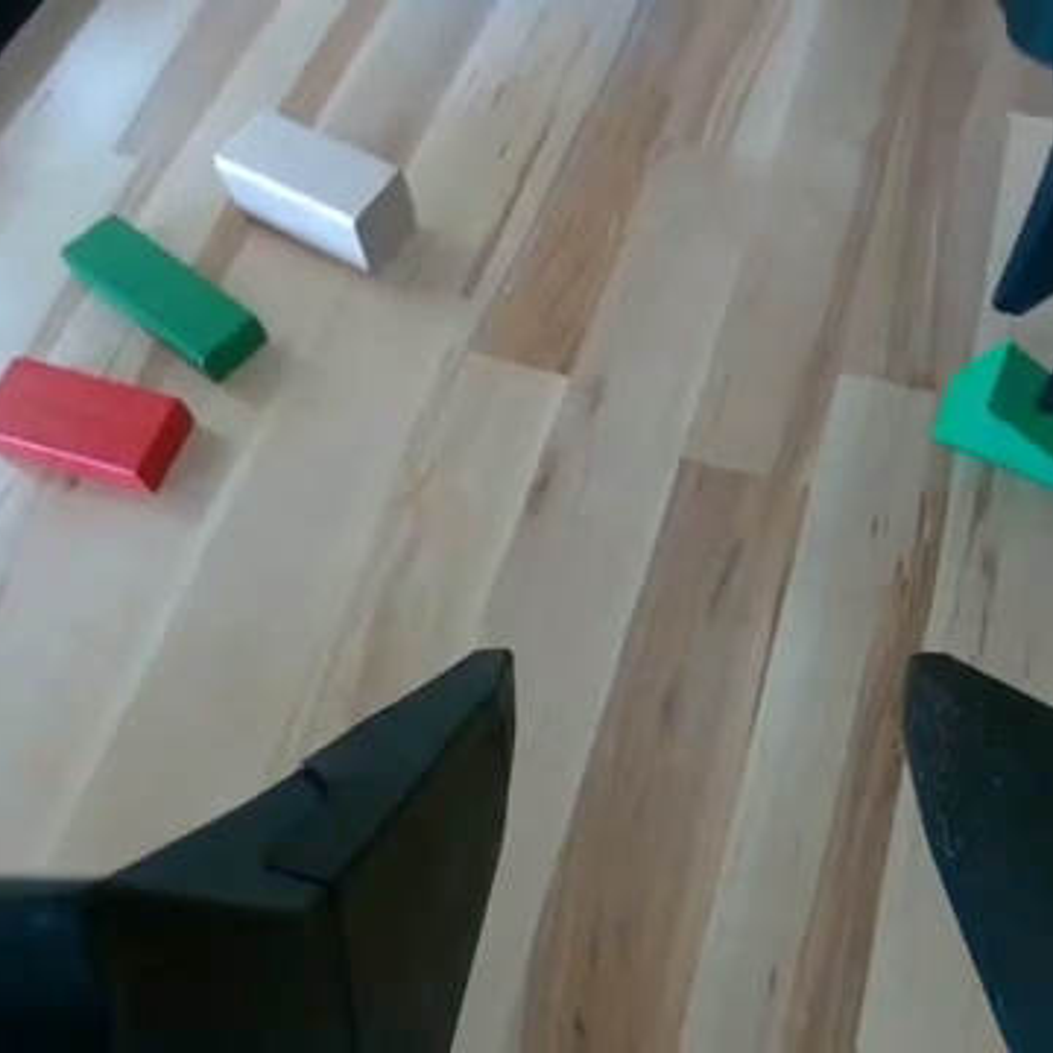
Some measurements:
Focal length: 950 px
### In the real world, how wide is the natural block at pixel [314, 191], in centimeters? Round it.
Around 4 centimeters across.

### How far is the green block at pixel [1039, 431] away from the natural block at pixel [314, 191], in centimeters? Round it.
Straight line: 26 centimeters.

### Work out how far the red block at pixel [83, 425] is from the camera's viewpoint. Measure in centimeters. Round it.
30 centimeters from the camera.

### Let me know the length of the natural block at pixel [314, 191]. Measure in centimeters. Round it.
7 centimeters.

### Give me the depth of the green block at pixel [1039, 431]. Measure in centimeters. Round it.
Approximately 30 centimeters.

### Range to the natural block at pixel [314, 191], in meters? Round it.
Around 0.32 meters.

